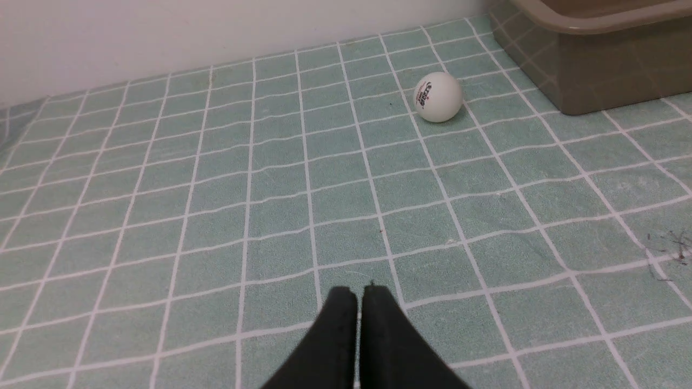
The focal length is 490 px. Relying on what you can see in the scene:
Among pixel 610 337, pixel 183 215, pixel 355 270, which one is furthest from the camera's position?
pixel 183 215

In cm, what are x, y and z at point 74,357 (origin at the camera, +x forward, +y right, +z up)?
(28.0, -15.6, -9.0)

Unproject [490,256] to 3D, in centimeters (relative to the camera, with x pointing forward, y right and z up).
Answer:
(29.7, 8.6, -3.4)

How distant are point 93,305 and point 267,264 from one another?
0.11 metres

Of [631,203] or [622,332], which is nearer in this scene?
[622,332]

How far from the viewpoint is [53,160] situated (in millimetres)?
451

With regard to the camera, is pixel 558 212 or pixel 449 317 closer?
pixel 449 317

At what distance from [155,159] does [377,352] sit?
38.7cm

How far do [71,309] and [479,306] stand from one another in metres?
0.25

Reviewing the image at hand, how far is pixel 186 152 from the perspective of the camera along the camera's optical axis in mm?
427

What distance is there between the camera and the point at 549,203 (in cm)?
32.5

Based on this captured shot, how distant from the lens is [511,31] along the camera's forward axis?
1.448 feet

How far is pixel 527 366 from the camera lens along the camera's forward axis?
24.4 cm

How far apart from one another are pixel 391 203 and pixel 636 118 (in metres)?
0.21

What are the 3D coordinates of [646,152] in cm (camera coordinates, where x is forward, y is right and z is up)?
(35.2, 21.4, 3.4)

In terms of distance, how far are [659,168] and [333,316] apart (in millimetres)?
327

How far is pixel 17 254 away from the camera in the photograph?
0.36 meters

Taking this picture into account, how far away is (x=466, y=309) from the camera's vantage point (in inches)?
10.70

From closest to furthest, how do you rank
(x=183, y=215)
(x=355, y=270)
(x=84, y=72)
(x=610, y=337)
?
(x=610, y=337) < (x=355, y=270) < (x=183, y=215) < (x=84, y=72)

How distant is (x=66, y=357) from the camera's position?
0.28 metres

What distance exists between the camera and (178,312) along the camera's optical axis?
29.5cm

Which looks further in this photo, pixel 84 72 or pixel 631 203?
pixel 84 72

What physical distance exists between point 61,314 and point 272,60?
342mm
